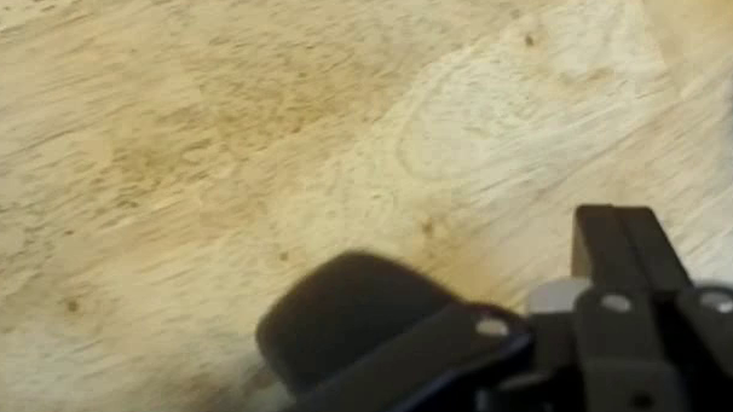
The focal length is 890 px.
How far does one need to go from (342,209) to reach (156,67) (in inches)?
3.03

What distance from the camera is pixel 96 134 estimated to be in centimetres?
27.7

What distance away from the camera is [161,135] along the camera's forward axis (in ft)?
0.93

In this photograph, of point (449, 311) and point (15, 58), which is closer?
point (449, 311)

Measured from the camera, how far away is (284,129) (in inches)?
11.73

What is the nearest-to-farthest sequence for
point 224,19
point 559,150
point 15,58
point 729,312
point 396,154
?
point 729,312 → point 15,58 → point 224,19 → point 396,154 → point 559,150

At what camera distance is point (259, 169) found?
29.6 centimetres

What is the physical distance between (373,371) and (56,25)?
0.20m

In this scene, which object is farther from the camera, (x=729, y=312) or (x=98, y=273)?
(x=98, y=273)

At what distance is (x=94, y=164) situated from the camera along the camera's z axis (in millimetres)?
277

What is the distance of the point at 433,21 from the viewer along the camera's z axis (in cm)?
31.5

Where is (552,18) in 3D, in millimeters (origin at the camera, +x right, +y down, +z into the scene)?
(72, -72, 334)

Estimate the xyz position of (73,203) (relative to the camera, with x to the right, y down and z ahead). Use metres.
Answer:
(-0.087, -0.001, 0.276)

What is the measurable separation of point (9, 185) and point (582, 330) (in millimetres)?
200

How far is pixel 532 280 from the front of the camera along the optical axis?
340 mm

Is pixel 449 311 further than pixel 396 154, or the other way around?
pixel 396 154

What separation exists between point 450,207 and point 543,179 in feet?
0.14

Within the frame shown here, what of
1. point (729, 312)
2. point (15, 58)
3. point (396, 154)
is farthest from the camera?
point (396, 154)

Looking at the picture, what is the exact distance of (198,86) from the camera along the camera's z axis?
287 millimetres

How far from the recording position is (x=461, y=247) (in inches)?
12.87

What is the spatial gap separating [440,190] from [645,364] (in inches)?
8.65

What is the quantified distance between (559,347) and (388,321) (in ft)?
0.23

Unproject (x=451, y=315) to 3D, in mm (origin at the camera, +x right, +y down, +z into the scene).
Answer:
(12, 15, 122)
